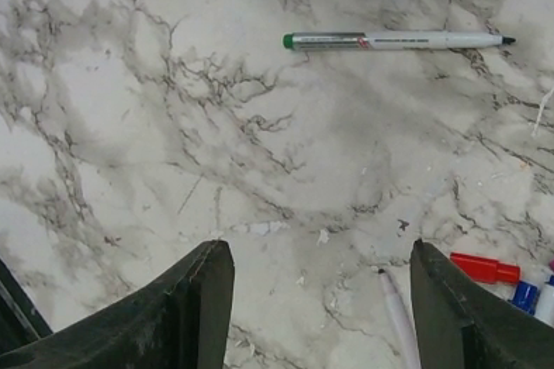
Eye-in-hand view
To grab the small red pen cap @ column 487, row 271, should the operator jog the gripper to the right or left, as seen in the camera image?

Right

Taking rightward in the camera view as positive, is the sideways position of the small red pen cap @ column 487, row 271 minus that of the gripper positive or negative?

Positive

